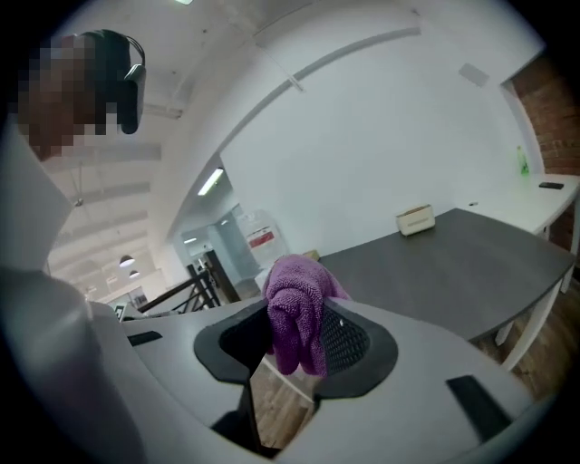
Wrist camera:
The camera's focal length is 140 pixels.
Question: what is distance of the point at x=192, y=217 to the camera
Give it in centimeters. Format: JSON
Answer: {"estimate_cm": 385.3}

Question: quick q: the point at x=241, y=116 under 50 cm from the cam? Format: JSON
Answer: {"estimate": false}

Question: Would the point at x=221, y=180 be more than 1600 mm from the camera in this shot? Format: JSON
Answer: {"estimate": true}

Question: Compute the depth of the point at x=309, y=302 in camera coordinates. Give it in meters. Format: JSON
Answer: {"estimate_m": 0.087}

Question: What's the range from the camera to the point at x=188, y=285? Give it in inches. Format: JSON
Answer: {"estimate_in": 60.3}

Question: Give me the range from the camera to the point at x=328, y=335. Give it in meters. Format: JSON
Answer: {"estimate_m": 0.083}

